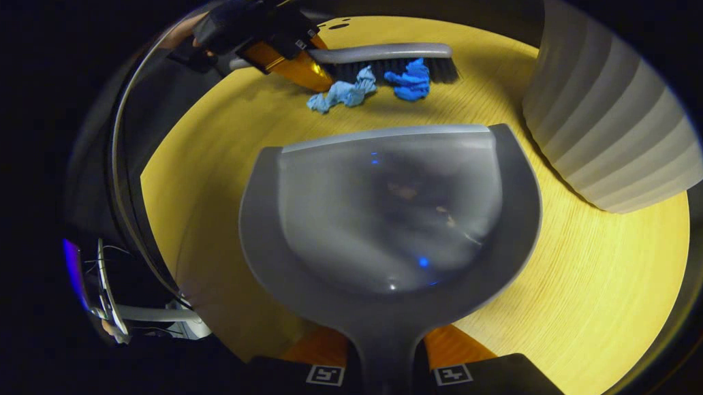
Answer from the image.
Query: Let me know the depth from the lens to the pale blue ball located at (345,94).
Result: I'd say 0.19 m.
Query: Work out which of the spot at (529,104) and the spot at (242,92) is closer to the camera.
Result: Going with the spot at (529,104).
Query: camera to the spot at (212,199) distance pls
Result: 0.20 m, roughly.
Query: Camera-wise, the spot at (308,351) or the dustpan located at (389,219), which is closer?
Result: Going with the spot at (308,351).
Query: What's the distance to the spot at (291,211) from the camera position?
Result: 0.17 m or so.
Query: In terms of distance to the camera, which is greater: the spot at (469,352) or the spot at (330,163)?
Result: The spot at (330,163).
